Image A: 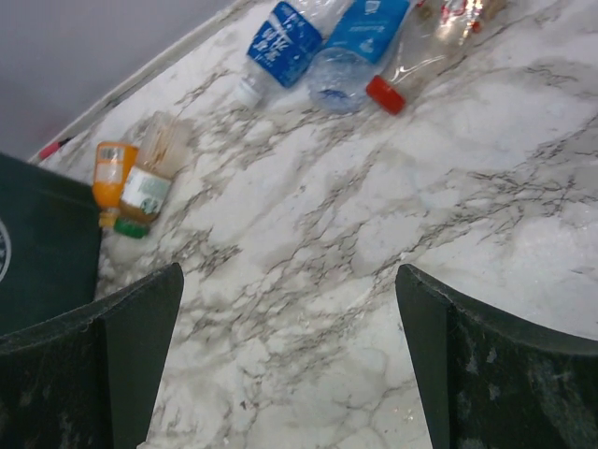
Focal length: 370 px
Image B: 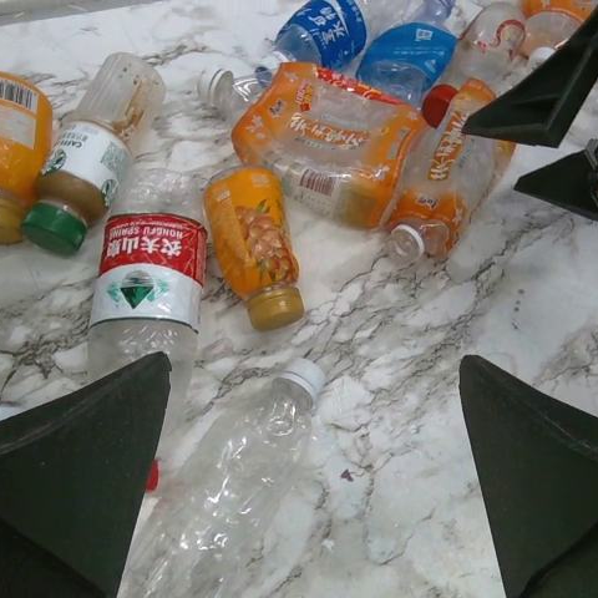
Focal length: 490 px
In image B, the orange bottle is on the left.
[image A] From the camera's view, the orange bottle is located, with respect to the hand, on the left.
